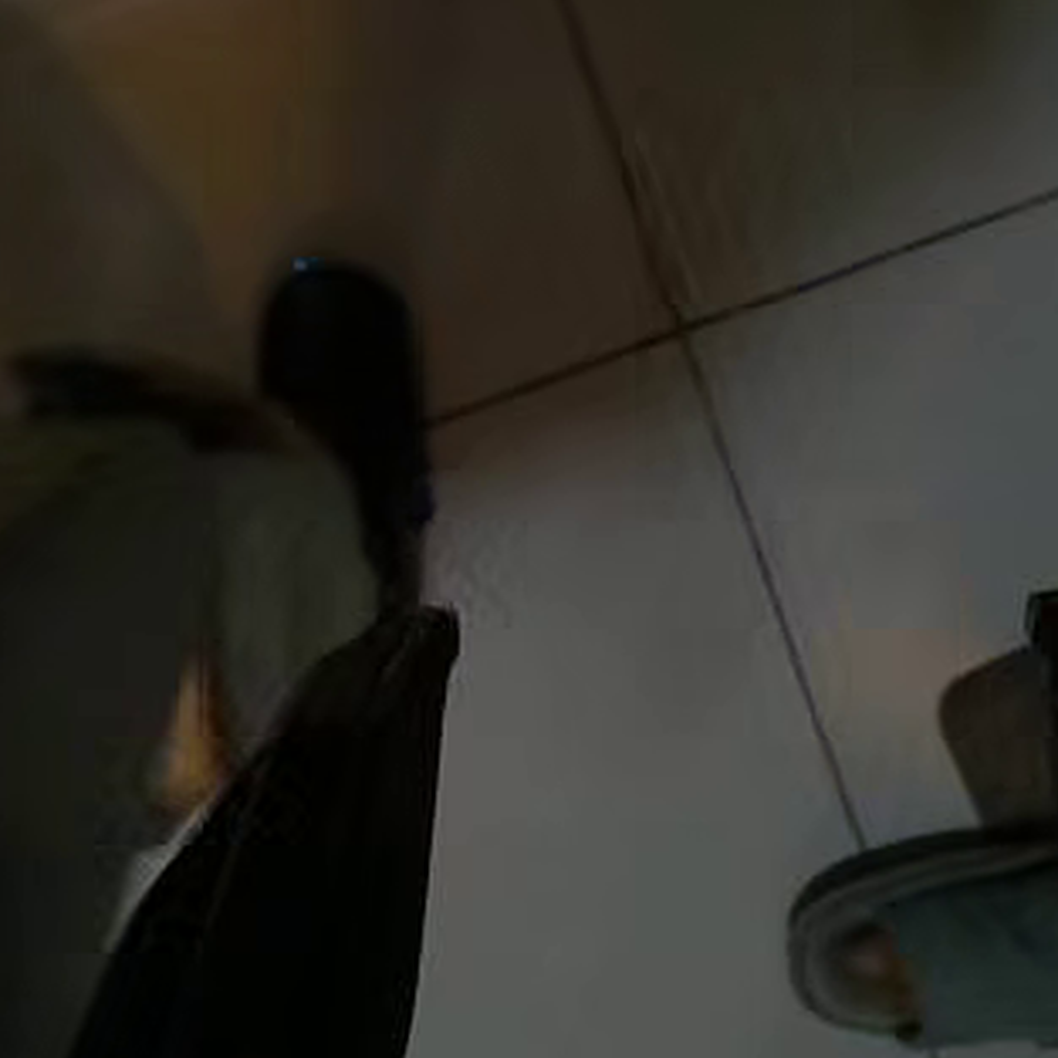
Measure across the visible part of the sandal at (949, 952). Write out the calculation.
Physical size ≈ 10.7 cm
Edges: (949, 833), (949, 1049)
Apparent size = 1049 − 833 = 216 px
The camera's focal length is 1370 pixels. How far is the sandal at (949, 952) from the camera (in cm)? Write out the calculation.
Distance = focal length × physical size ÷ apparent size = 1370 × 10.7 ÷ 216 = 67.9 cm
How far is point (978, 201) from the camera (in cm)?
63.3
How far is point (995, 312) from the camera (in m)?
0.646
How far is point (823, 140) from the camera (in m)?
0.619
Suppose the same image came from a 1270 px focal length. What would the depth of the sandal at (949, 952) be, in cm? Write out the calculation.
Distance = focal length × physical size ÷ apparent size = 1270 × 10.7 ÷ 216 = 62.9 cm
